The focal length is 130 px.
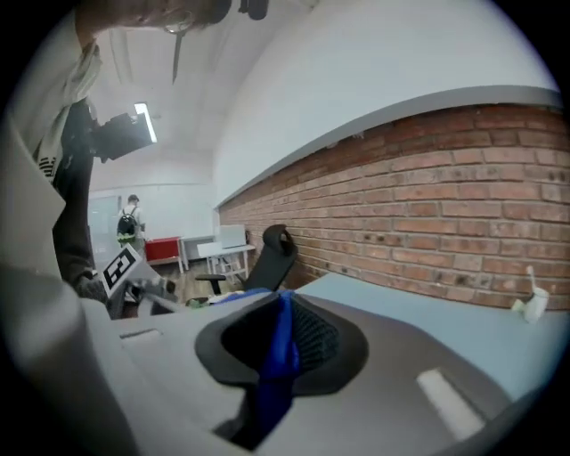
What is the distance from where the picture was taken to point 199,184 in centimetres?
312.4

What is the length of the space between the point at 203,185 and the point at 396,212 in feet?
12.915

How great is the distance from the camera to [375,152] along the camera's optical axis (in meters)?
0.465

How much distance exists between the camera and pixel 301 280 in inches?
36.18

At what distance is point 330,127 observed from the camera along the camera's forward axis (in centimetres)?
47.1

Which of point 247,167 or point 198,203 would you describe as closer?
point 247,167

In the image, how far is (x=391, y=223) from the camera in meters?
0.455

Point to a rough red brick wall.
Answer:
(462, 214)

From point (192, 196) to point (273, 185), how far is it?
10.016 ft

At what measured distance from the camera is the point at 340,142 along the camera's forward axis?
22.97 inches

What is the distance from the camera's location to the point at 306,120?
56.0 centimetres

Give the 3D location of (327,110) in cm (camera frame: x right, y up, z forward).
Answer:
(18.1, 51.1, 46.3)

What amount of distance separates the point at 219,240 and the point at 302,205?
3.855 ft

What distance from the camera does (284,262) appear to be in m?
0.735

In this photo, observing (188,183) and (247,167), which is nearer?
(247,167)

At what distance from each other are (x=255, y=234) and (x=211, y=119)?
243.6 centimetres

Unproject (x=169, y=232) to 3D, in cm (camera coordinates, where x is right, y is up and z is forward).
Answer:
(-287.3, -8.2, 275.9)

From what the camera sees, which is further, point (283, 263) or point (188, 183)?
point (188, 183)
